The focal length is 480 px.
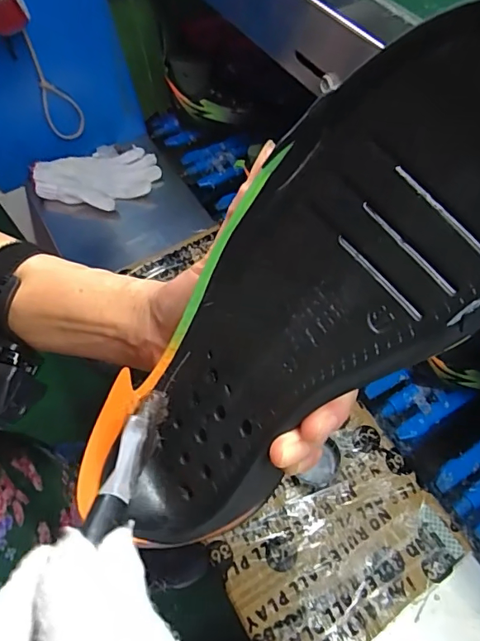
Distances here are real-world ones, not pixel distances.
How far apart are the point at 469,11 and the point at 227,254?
12.5 centimetres

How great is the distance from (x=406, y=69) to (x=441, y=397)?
0.546 metres

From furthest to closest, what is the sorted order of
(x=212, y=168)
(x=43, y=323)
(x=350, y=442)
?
(x=212, y=168)
(x=350, y=442)
(x=43, y=323)

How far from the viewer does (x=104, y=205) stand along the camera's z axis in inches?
31.23

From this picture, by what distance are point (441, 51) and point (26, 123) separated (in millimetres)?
805

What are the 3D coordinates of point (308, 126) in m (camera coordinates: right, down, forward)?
(0.026, -0.073, 0.178)

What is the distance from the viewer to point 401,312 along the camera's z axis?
0.170 meters

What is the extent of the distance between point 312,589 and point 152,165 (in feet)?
2.252

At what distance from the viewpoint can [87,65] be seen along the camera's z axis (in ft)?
2.665

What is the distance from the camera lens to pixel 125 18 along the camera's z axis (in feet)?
2.597

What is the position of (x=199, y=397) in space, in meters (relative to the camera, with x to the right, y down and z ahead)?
(-0.019, 0.038, 0.238)

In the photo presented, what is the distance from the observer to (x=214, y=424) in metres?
0.231

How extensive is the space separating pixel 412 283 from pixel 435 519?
443 mm

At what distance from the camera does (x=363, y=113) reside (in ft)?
0.555

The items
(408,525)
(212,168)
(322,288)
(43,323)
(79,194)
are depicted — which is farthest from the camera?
(212,168)

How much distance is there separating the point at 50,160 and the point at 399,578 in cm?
80.5

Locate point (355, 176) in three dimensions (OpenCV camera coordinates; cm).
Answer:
(4.5, -5.5, 18.0)

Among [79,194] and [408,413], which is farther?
[79,194]

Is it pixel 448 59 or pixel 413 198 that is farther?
pixel 413 198

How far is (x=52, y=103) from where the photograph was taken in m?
0.794

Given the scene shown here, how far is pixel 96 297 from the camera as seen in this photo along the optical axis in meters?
0.279

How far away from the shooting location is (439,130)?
0.155 m

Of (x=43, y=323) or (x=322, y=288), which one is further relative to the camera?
(x=43, y=323)
